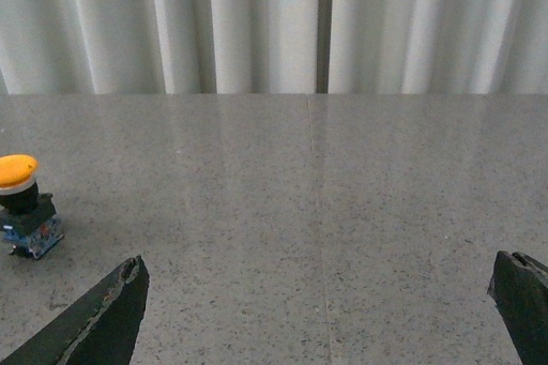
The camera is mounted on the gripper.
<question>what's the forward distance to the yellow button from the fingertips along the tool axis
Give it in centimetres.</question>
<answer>19.1 centimeters forward.</answer>
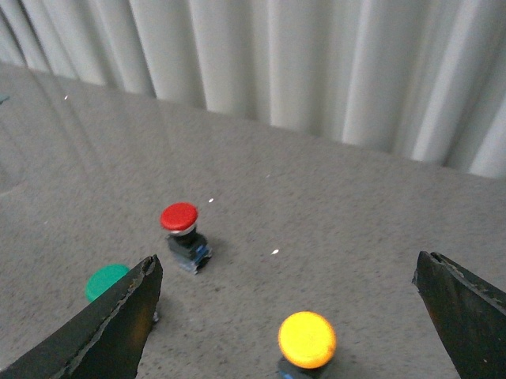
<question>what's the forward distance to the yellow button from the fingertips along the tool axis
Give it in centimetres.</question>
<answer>6.3 centimeters forward.</answer>
